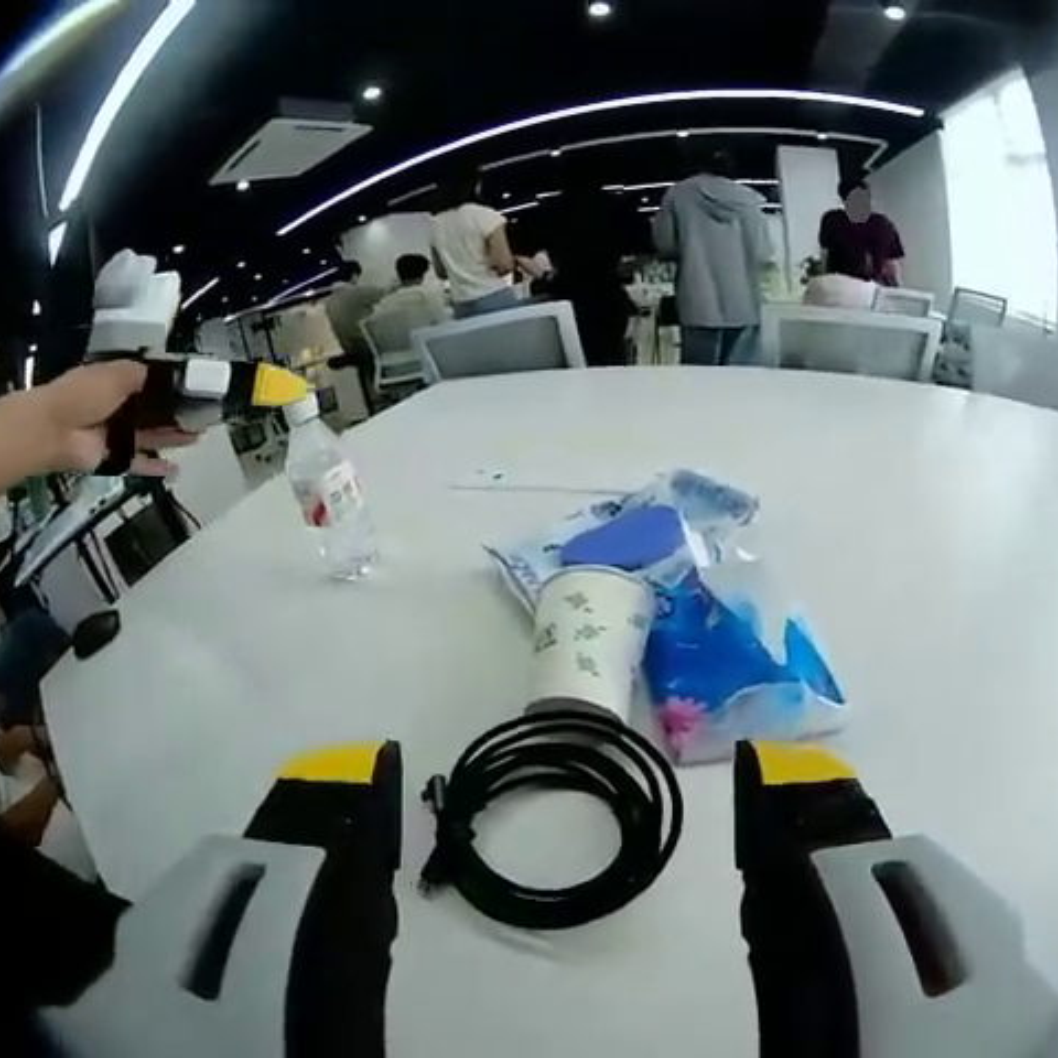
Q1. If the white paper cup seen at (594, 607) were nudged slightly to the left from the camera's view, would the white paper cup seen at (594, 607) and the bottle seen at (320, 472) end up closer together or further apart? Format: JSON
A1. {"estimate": "closer together"}

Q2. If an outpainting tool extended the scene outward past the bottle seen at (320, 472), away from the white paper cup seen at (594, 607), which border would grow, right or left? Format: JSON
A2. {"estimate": "left"}

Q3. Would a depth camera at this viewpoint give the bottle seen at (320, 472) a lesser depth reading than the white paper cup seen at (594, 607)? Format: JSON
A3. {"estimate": "no"}

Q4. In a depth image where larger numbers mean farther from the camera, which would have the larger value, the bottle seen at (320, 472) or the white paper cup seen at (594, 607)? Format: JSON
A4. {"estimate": "the bottle"}

